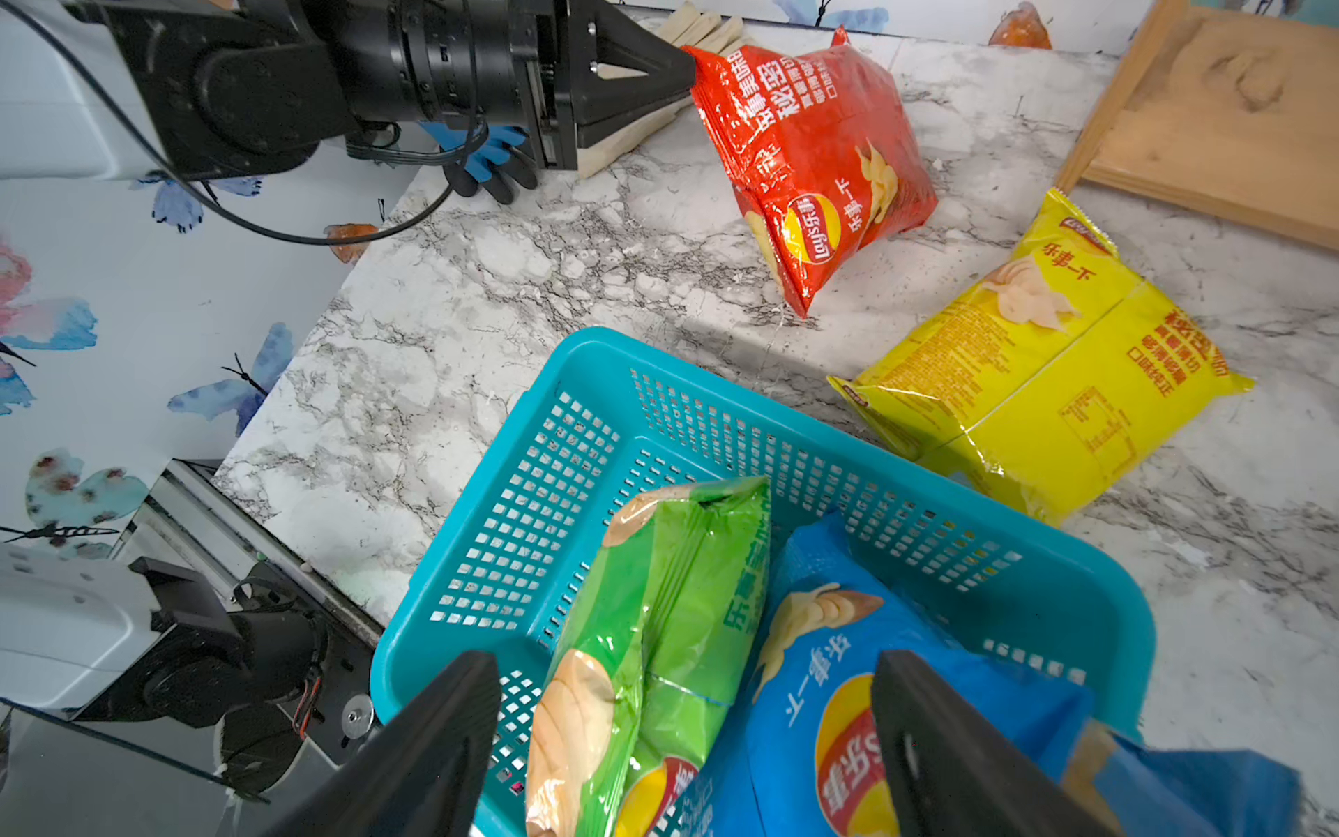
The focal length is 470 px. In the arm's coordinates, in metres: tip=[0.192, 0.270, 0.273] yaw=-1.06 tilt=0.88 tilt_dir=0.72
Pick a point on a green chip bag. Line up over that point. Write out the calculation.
Green chip bag: pixel (667, 612)
Where the gripper would land: (728, 657)
Error right in the image ≈ -0.021 m
Error up in the image ≈ 0.013 m
Image right, in the arm's axes = (cos(yaw), sin(yaw)) = (cos(-1.06), sin(-1.06)) = (0.489, -0.872)
Image up, in the arm's axes = (-sin(yaw), cos(yaw)) = (0.872, 0.489)
Move = error right * image right + error up * image up = -0.021 * (0.489, -0.872) + 0.013 * (0.872, 0.489) = (0.001, 0.025) m
Goal = tip + move = (0.192, 0.270) + (0.001, 0.025) = (0.193, 0.295) m
Distance to move = sqrt(0.001^2 + 0.025^2) = 0.025 m
Lined up before moving (within 0.02 m)? 0.025 >= 0.02, so no
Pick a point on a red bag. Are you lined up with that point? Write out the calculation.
Red bag: pixel (806, 120)
Where the gripper would land: (728, 657)
Error right in the image ≈ 0.050 m
Error up in the image ≈ 0.254 m
Image right, in the arm's axes = (cos(yaw), sin(yaw)) = (cos(-1.06), sin(-1.06)) = (0.489, -0.872)
Image up, in the arm's axes = (-sin(yaw), cos(yaw)) = (0.872, 0.489)
Move = error right * image right + error up * image up = 0.050 * (0.489, -0.872) + 0.254 * (0.872, 0.489) = (0.246, 0.081) m
Goal = tip + move = (0.192, 0.270) + (0.246, 0.081) = (0.438, 0.351) m
Distance to move = sqrt(0.246^2 + 0.081^2) = 0.259 m
Lined up (within 0.02 m)? 0.259 >= 0.02, so no
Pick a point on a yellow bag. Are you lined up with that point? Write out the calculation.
Yellow bag: pixel (1062, 367)
Where the gripper would land: (728, 657)
Error right in the image ≈ 0.193 m
Error up in the image ≈ 0.146 m
Image right, in the arm's axes = (cos(yaw), sin(yaw)) = (cos(-1.06), sin(-1.06)) = (0.489, -0.872)
Image up, in the arm's axes = (-sin(yaw), cos(yaw)) = (0.872, 0.489)
Move = error right * image right + error up * image up = 0.193 * (0.489, -0.872) + 0.146 * (0.872, 0.489) = (0.222, -0.097) m
Goal = tip + move = (0.192, 0.270) + (0.222, -0.097) = (0.414, 0.173) m
Distance to move = sqrt(0.222^2 + (-0.097)^2) = 0.242 m
Lined up (within 0.02 m)? 0.242 >= 0.02, so no
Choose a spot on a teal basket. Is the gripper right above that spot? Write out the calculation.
Teal basket: pixel (625, 423)
Where the gripper would land: (728, 657)
Error right in the image ≈ -0.102 m
Error up in the image ≈ 0.153 m
Image right, in the arm's axes = (cos(yaw), sin(yaw)) = (cos(-1.06), sin(-1.06)) = (0.489, -0.872)
Image up, in the arm's axes = (-sin(yaw), cos(yaw)) = (0.872, 0.489)
Move = error right * image right + error up * image up = -0.102 * (0.489, -0.872) + 0.153 * (0.872, 0.489) = (0.084, 0.164) m
Goal = tip + move = (0.192, 0.270) + (0.084, 0.164) = (0.276, 0.434) m
Distance to move = sqrt(0.084^2 + 0.164^2) = 0.184 m
Lined up (within 0.02 m)? 0.184 >= 0.02, so no
